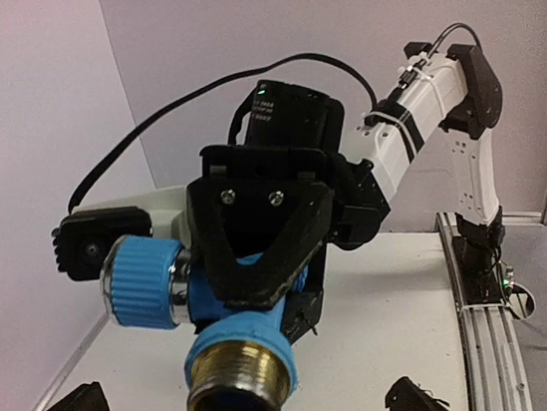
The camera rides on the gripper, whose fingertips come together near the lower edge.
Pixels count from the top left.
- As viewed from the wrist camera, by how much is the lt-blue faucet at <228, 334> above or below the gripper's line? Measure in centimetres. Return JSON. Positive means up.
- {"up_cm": 3.0}
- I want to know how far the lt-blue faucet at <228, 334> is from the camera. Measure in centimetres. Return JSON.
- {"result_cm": 8.1}
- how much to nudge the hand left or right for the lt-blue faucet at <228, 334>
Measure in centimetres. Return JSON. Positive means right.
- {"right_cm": -0.6}
